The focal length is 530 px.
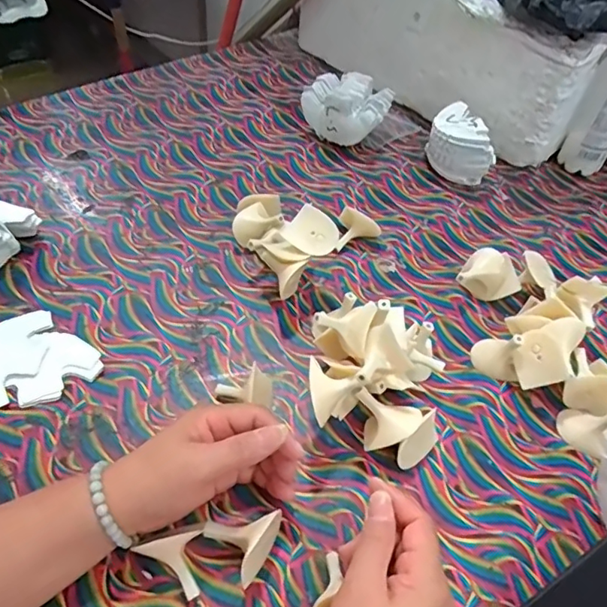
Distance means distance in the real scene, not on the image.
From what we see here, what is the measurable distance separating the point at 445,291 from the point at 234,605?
36.1 centimetres

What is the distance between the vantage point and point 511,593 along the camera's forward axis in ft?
1.256

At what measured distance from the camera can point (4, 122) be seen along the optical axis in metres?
0.724

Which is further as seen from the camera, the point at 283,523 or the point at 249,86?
the point at 249,86

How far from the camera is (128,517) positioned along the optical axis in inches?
13.38

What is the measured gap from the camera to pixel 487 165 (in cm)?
65.2

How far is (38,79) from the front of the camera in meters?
2.462

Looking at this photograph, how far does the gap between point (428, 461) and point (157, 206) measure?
40.8 cm

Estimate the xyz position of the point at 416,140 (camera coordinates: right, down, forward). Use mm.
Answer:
(160, -231, 749)

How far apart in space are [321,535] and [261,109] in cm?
60.1

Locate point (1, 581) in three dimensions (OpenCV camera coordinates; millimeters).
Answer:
(-182, 167, 318)

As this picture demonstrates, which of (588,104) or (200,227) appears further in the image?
(588,104)

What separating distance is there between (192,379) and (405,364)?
0.188 metres

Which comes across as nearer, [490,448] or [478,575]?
[478,575]

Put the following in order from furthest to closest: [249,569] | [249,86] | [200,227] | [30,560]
1. [249,86]
2. [200,227]
3. [249,569]
4. [30,560]

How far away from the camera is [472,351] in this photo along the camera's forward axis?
51.5 centimetres

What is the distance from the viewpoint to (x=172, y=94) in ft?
2.584

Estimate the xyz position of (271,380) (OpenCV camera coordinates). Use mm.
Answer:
(-29, 69, 474)

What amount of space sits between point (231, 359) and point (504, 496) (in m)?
0.259

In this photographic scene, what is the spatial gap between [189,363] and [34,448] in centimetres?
14.0

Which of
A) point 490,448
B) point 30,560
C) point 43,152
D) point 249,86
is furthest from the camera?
point 249,86

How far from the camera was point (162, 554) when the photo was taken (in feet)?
1.157

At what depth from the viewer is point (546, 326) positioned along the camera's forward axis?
47.7 centimetres
